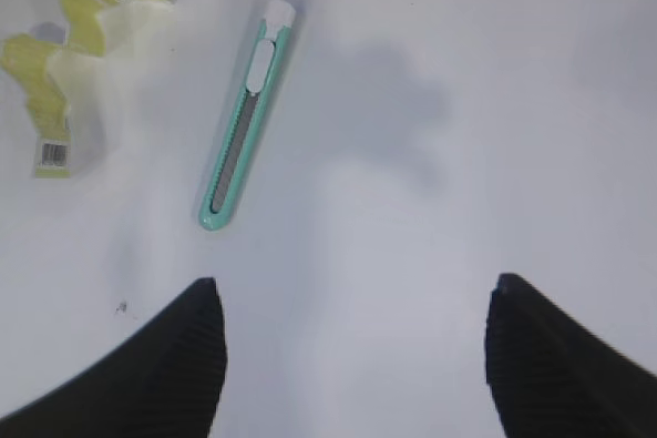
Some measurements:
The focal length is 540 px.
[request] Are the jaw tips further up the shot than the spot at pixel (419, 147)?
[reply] no
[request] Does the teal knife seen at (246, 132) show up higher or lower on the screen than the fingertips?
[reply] higher
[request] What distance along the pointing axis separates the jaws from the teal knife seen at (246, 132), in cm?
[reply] approx. 17.4 centimeters
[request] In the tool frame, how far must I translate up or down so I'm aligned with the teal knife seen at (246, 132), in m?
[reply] 0.024 meters down
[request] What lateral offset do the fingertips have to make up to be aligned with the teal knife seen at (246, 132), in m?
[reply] 0.053 meters left
